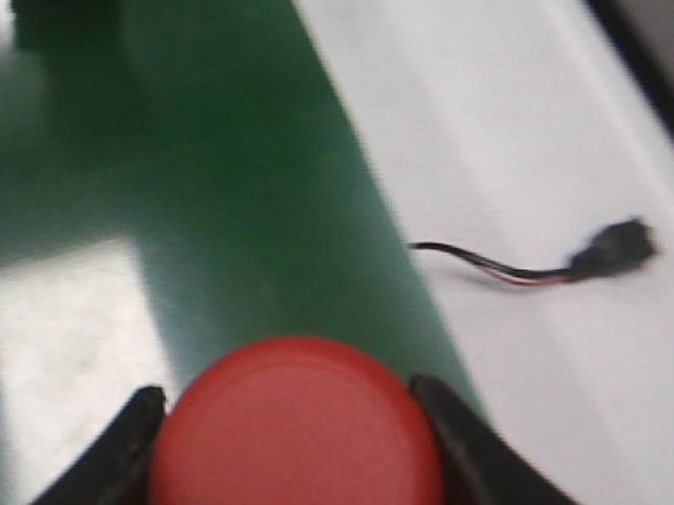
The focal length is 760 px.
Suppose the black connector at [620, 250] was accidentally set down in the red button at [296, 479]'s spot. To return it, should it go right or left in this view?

Right

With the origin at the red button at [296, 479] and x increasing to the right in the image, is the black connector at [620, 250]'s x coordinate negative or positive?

Positive

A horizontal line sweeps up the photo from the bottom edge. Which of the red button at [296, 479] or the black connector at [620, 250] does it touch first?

The red button

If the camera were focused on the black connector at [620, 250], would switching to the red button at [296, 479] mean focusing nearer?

Yes

